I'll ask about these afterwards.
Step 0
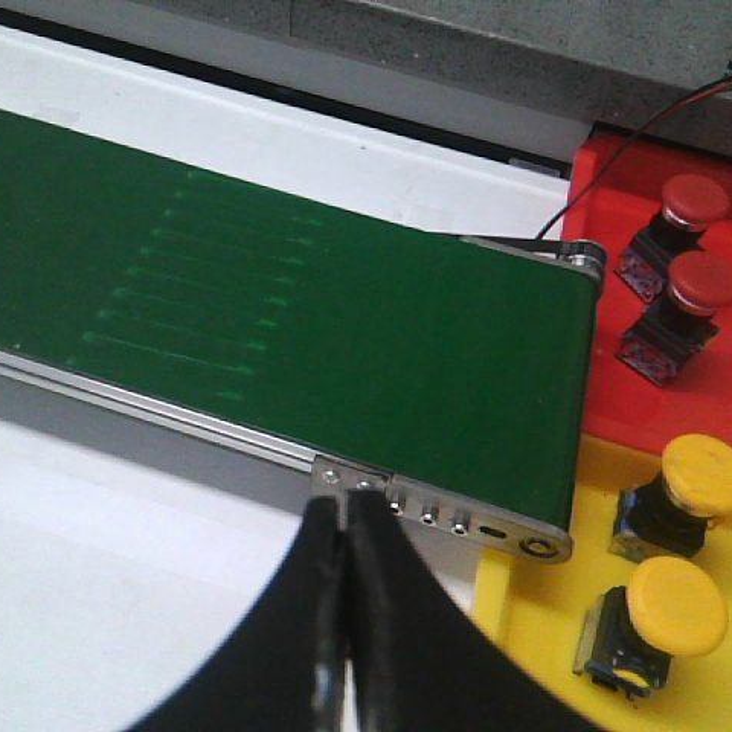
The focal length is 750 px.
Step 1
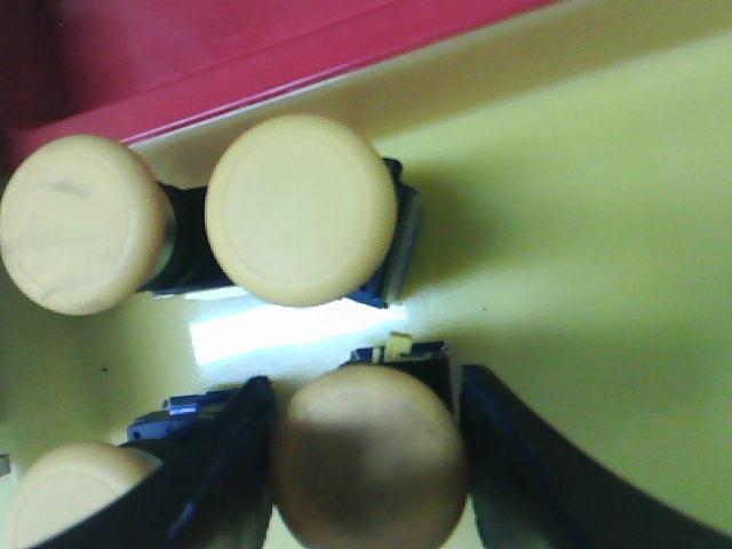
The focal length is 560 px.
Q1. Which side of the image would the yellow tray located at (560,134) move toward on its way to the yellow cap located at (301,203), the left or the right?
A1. left

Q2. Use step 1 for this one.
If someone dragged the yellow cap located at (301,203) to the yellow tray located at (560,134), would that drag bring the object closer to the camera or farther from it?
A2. farther

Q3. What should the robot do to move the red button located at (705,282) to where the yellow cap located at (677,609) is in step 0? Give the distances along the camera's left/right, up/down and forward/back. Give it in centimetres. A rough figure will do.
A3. 6 to the left, 13 down, 10 back

